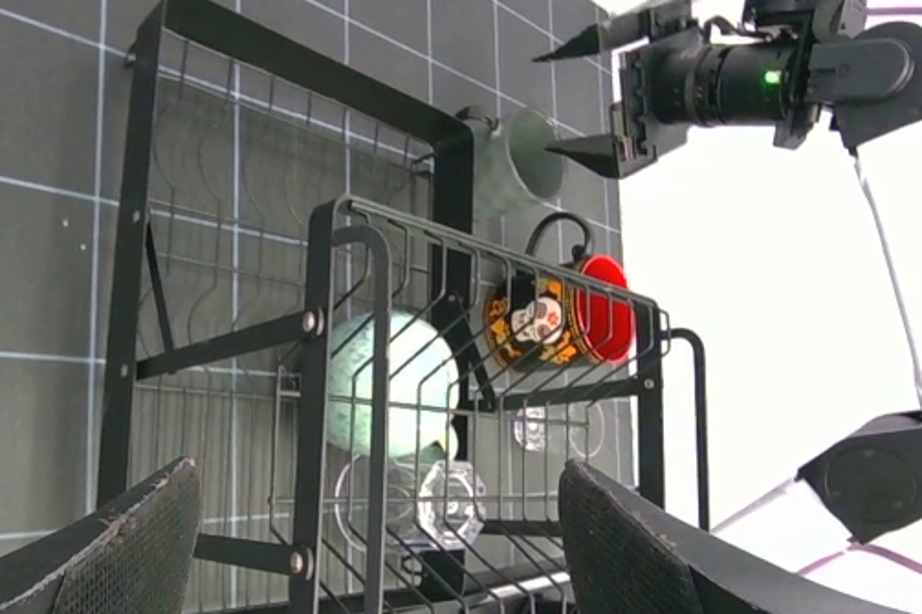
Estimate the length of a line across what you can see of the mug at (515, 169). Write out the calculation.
Physical size: about 8.5 cm
Edge pixels: (507, 117), (521, 208)
Size in the image = sqrt((521 - 507)^2 + (208 - 117)^2) = 92 px
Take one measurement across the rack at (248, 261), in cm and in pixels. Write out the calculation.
Physical size: about 34.8 cm
Edge pixels: (109, 337), (661, 380)
Size in the image = sqrt((661 - 109)^2 + (380 - 337)^2) = 554 px
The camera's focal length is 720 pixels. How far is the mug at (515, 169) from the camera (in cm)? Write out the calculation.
Distance from the camera = focal length * physical size / size in the image = 720 * 8.5 / 92 = 66.5 cm
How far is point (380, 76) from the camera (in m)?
0.661
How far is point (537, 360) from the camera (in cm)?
71.2
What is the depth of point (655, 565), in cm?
9.7
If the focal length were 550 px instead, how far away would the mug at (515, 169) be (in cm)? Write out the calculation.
Distance from the camera = focal length * physical size / size in the image = 550 * 8.5 / 92 = 50.8 cm
